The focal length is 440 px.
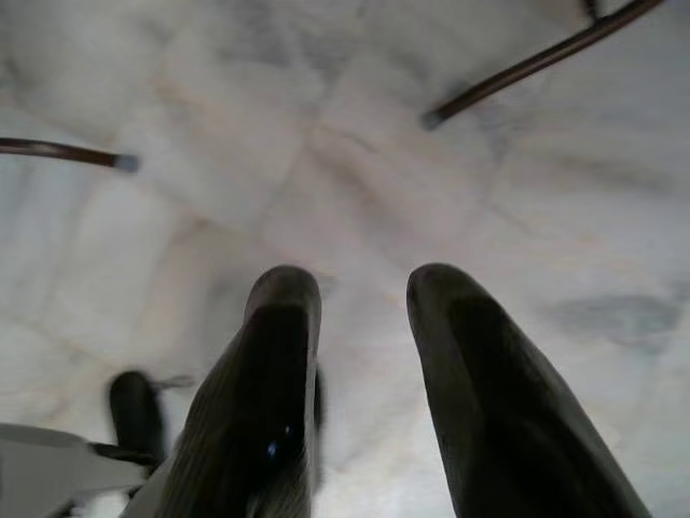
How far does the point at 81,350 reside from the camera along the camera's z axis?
639 mm

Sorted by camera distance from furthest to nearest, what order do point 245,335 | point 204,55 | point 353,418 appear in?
1. point 204,55
2. point 353,418
3. point 245,335

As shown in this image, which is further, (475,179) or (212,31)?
(212,31)

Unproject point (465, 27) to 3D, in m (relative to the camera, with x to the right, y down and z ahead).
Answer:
(0.201, -0.385, 0.740)

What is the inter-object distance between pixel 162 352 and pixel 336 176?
365 mm

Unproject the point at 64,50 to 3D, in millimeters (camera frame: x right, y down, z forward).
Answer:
(-536, -385, 821)

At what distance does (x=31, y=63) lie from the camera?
0.82 metres

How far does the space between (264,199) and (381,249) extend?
7.50 inches

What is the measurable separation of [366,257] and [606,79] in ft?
1.77

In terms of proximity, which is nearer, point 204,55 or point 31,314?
point 31,314

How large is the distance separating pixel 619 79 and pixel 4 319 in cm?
107.9

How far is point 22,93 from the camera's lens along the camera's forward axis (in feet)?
2.65

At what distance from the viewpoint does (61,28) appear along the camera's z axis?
829 mm

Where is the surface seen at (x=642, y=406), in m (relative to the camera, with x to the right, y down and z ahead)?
(0.409, 0.211, 0.603)

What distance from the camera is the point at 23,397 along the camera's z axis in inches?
25.01

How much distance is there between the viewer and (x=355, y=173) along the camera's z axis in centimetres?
65.5

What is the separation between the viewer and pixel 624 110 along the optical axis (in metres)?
0.76

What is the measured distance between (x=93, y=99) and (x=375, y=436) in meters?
0.76

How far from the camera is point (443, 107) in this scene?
2.089 feet

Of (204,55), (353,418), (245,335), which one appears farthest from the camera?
(204,55)

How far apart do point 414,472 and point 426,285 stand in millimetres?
599

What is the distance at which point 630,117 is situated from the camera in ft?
2.49
